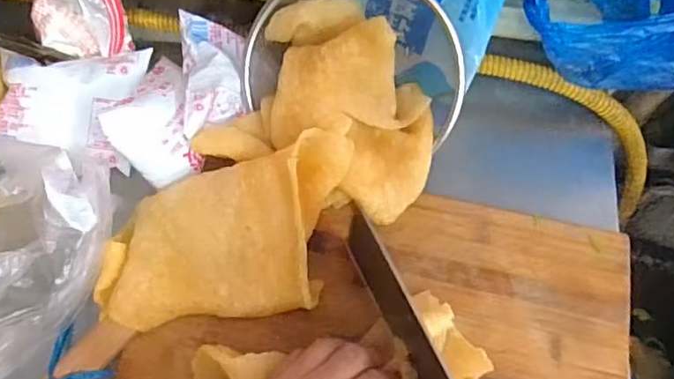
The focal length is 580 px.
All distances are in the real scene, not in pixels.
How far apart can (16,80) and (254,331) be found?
292 millimetres

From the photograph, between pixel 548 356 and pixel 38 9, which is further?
pixel 38 9

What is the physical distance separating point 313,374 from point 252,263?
0.100 m

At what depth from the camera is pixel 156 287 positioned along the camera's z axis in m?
0.422

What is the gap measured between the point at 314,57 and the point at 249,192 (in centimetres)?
11.7

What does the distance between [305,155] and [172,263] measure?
128 mm

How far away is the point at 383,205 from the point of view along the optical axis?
0.455 m

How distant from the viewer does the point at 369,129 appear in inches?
18.04

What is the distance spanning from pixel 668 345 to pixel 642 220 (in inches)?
6.25

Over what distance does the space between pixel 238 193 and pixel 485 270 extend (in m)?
0.199

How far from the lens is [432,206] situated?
0.482 metres

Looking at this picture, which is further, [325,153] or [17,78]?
[17,78]

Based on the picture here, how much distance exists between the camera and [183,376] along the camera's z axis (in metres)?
0.423

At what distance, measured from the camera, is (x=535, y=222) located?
47.5 centimetres

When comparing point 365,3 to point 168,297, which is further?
point 365,3

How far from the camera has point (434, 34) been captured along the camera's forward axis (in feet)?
1.537

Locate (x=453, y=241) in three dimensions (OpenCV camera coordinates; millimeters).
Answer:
(92, 41, 469)

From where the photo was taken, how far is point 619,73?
48.3 cm

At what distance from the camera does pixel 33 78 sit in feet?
1.555

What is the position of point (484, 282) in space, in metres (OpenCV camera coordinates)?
(0.113, 0.071, 0.455)

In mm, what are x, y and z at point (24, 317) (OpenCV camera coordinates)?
(-231, 95, 422)
